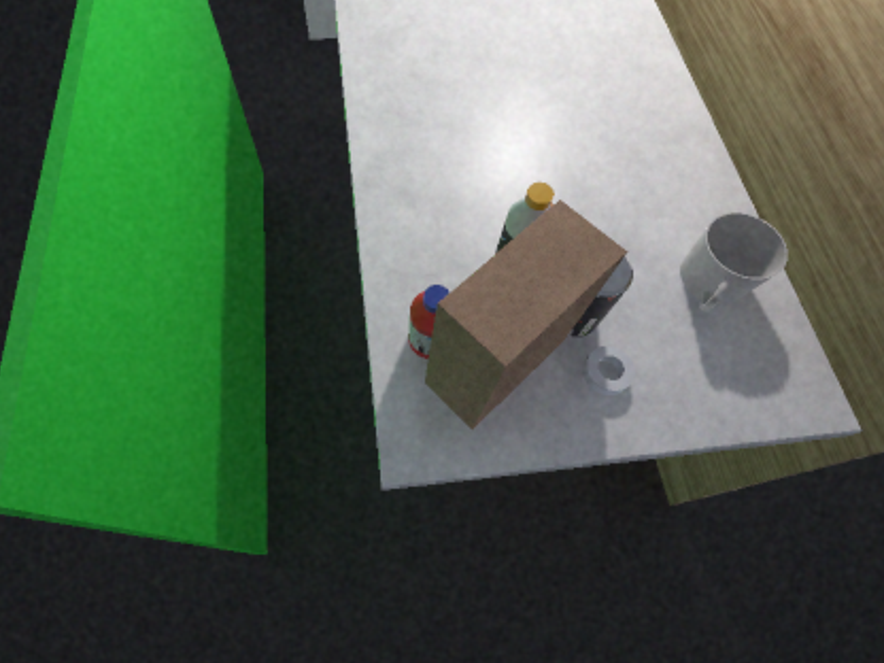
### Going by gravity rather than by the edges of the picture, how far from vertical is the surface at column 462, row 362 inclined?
0 degrees

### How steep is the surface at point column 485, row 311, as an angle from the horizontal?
0 degrees

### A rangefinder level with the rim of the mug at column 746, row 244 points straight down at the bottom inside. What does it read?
0.072 m

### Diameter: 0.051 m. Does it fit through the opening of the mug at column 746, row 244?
yes

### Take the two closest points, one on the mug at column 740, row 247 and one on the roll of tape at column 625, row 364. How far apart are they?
0.114 m

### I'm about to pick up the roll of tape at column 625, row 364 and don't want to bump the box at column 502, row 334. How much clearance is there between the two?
0.035 m

